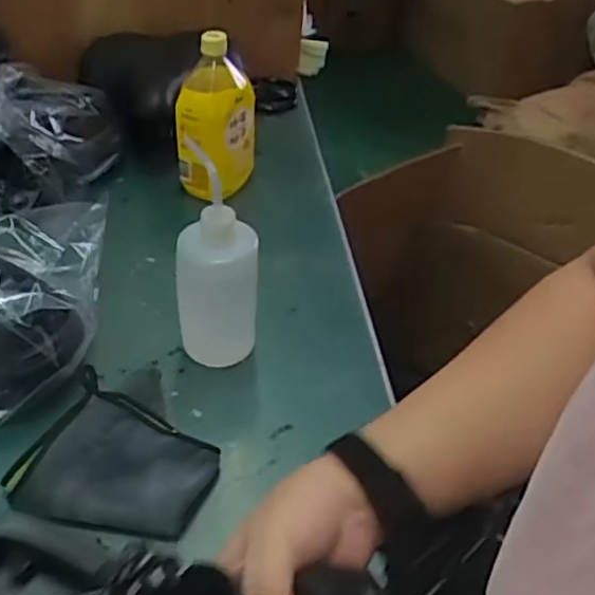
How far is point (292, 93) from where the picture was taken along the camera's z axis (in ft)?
3.859

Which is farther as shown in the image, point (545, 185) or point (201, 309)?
point (545, 185)

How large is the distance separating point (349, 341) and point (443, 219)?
1.489 ft

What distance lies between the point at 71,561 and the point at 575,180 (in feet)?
3.227

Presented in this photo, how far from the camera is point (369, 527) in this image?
369 mm

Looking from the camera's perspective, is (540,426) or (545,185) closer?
(540,426)

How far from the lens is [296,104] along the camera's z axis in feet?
3.796

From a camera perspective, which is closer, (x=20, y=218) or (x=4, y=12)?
(x=20, y=218)

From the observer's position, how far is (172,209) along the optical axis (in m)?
0.926

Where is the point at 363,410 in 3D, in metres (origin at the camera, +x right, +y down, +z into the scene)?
(0.065, 0.114, 0.701)

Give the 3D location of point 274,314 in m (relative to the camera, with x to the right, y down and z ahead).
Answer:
(-0.026, 0.019, 0.744)

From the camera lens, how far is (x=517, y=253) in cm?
124.5

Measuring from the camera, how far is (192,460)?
1.921ft

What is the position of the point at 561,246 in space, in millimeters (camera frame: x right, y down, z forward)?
(430, -81, 1207)

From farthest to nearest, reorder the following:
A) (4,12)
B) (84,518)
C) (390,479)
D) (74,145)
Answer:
(4,12) > (74,145) > (84,518) > (390,479)

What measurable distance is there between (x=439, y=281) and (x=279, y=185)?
360mm

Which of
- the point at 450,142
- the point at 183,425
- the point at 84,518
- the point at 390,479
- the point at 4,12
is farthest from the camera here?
the point at 4,12

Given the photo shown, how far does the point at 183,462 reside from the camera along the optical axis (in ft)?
1.908

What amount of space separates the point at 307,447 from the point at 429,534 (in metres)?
0.269

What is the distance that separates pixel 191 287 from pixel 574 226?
754 millimetres

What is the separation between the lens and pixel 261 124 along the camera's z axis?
111.4 centimetres

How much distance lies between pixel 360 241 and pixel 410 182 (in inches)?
5.03

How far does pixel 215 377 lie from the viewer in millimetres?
692
